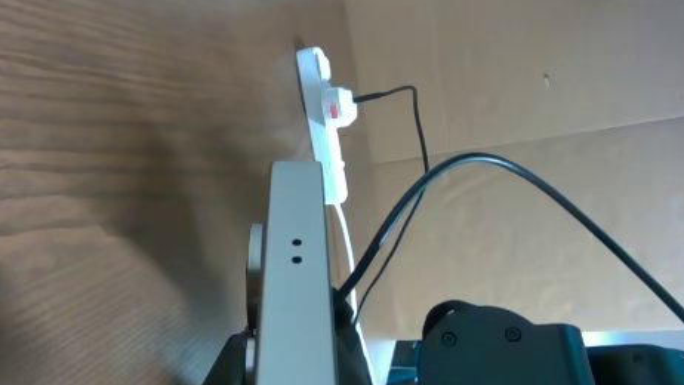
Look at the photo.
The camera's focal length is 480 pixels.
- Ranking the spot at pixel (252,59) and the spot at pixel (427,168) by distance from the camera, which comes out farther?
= spot at pixel (427,168)
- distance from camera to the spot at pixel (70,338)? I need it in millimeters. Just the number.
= 210
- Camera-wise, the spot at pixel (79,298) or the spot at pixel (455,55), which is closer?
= spot at pixel (79,298)
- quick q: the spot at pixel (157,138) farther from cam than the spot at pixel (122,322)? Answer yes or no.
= yes
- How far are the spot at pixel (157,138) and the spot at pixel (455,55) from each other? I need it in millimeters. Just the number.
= 837
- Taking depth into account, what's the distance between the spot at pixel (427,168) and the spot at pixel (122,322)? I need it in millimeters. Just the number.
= 878
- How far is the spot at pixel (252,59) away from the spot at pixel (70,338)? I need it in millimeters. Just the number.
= 338
